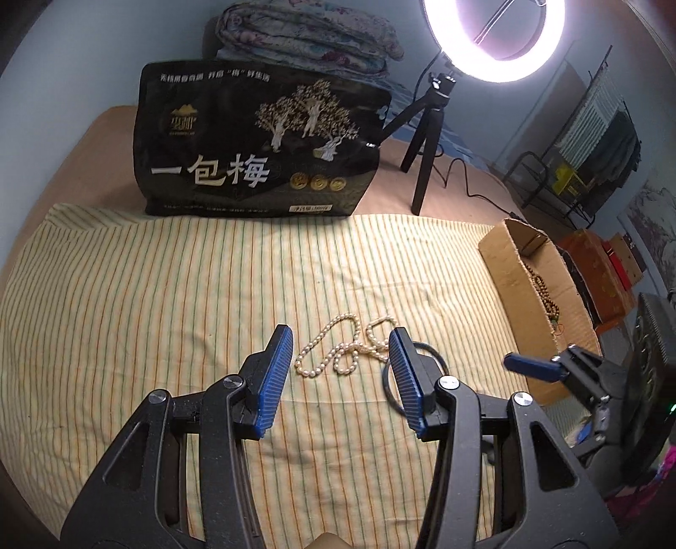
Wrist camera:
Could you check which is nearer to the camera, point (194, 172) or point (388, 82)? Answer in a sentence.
Point (194, 172) sits closer.
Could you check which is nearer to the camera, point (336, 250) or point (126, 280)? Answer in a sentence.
Point (126, 280) sits closer.
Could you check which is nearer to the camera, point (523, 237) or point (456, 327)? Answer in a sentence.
Point (456, 327) sits closer.
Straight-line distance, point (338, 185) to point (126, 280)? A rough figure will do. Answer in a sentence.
It's about 22 cm.
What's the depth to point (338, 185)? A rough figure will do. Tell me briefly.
Looks like 25 cm.
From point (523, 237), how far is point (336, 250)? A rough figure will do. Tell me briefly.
Looks like 32 cm.
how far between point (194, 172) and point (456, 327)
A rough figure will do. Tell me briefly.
Estimated: 29 cm.
